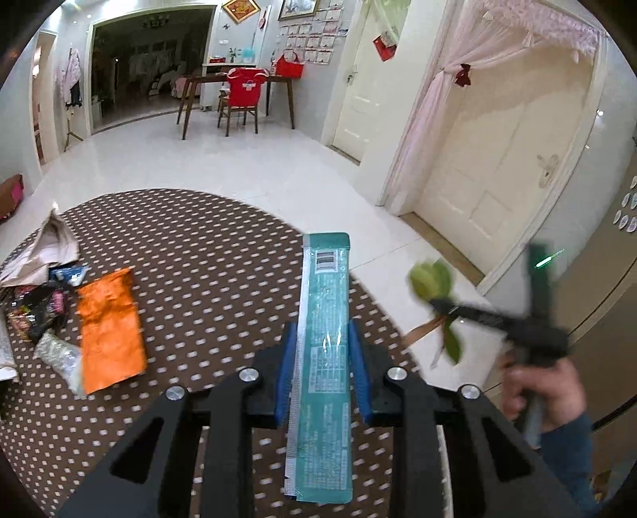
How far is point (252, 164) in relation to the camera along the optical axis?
2.018m

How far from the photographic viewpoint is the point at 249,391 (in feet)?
0.225

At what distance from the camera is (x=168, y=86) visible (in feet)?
11.111

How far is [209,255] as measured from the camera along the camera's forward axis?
235mm

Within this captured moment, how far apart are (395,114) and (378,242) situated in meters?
0.923

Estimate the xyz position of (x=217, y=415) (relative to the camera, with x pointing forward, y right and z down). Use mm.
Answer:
(55, -29, 41)

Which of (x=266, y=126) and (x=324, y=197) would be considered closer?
(x=324, y=197)

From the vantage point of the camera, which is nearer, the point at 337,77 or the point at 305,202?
the point at 305,202

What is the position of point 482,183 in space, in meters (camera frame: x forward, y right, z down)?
(1.412, 1.150, -0.594)

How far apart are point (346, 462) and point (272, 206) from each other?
1.651m

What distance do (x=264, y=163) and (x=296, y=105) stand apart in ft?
4.858

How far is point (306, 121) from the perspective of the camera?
9.260ft

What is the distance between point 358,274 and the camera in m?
1.331

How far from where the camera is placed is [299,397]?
99 mm

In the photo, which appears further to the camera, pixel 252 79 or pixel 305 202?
pixel 252 79

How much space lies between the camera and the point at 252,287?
22.1 centimetres

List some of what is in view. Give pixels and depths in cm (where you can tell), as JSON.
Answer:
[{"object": "orange wrapper", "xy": [110, 331]}, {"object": "long teal sachet", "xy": [325, 319], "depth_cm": 12.1}, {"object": "clear bag", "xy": [60, 355]}]

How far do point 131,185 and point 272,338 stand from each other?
7.015ft
